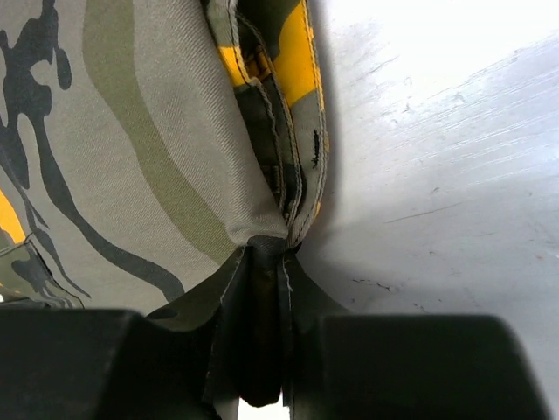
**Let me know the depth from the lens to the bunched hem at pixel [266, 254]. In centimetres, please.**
About 12.4cm.

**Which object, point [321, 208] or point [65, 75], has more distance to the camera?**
Point [65, 75].

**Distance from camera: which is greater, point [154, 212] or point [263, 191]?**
Point [154, 212].

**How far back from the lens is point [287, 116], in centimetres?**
About 12.1cm.

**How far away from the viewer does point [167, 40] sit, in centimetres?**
About 11.8cm.

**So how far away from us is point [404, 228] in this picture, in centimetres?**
About 11.9cm.

